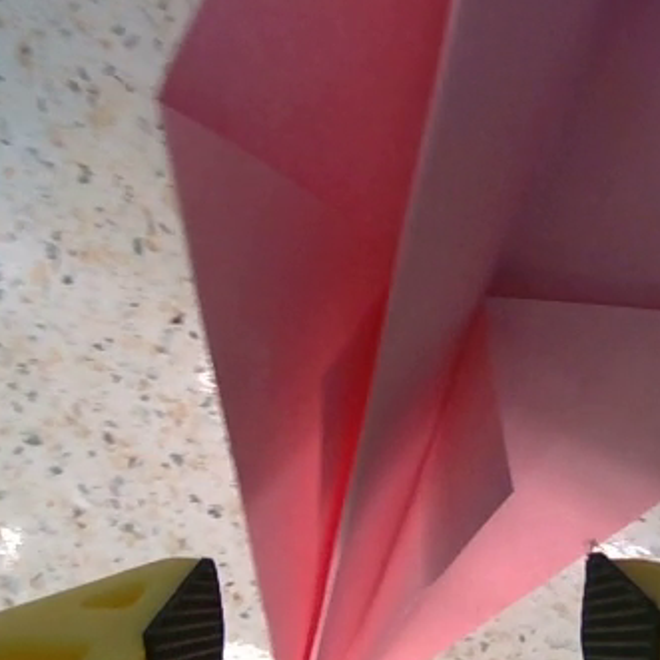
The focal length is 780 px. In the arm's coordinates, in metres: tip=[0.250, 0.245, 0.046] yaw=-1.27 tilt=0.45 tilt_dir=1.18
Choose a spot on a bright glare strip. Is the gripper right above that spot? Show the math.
Bright glare strip: pixel (244, 657)
Where the gripper would land: (463, 506)
Gap right in the picture ≈ -0.049 m
Gap up in the picture ≈ -0.046 m
Picture right, in the arm's axes = (cos(yaw), sin(yaw)) = (cos(-1.27), sin(-1.27)) = (0.296, -0.955)
Picture up, in the arm's axes = (-sin(yaw), cos(yaw)) = (0.955, 0.296)
Move = gap right × picture right + gap up × picture up = -0.049 × (0.296, -0.955) + (-0.046) × (0.955, 0.296) = (-0.058, 0.033) m
New position = tip + move = (0.250, 0.245) + (-0.058, 0.033) = (0.192, 0.278) m
Length of the move = √((-0.058)² + 0.033²) = 0.067 m
Lined up (within 0.02 m)? 0.067 ≥ 0.02, so no
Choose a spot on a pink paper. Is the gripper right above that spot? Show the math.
Pink paper: pixel (551, 110)
Where the gripper would land: (463, 506)
Gap right in the picture ≈ 0.012 m
Gap up in the picture ≈ 0.058 m
Picture right, in the arm's axes = (cos(yaw), sin(yaw)) = (cos(-1.27), sin(-1.27)) = (0.296, -0.955)
Picture up, in the arm's axes = (-sin(yaw), cos(yaw)) = (0.955, 0.296)
Move = gap right × picture right + gap up × picture up = 0.012 × (0.296, -0.955) + 0.058 × (0.955, 0.296) = (0.059, 0.006) m
New position = tip + move = (0.250, 0.245) + (0.059, 0.006) = (0.309, 0.251) m
Length of the move = √(0.059² + 0.006²) = 0.059 m
Lined up (within 0.02 m)? 0.059 ≥ 0.02, so no
